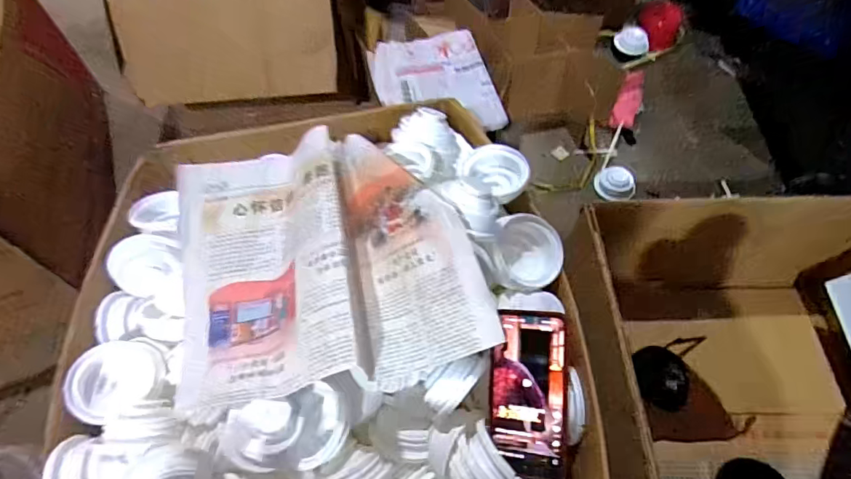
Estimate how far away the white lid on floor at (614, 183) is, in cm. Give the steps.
Endpoints: (593, 183), (636, 183)
Actual size ≈ 9.0 cm
Apparent size = 636 - 593 = 43 px
Focal length ≈ 490 px
Distance = focal length × actual size / apparent size = 490 × 9.0 / 43 = 102.6 cm
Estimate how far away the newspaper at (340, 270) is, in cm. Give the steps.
Endpoints: (183, 333), (503, 333)
Actual size ≈ 33.4 cm
Apparent size = 503 - 183 = 320 px
Distance = focal length × actual size / apparent size = 490 × 33.4 / 320 = 51.1 cm
